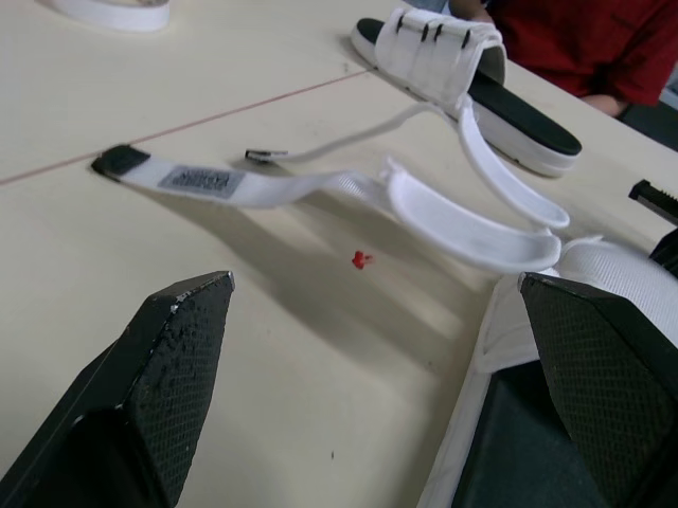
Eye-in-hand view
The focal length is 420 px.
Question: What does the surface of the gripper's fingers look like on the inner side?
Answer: The inner sides are black with a fine grid-like texture.

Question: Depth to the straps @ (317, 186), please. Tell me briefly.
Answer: Close to 0.176 m.

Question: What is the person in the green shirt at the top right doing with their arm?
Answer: The shirt is red, not green; the arm is resting by the table.

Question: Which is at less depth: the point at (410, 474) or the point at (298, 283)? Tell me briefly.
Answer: The point at (410, 474), I think.

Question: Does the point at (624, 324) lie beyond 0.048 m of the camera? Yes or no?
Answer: Yes.

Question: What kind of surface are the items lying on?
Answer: They are on a cream-colored tabletop.

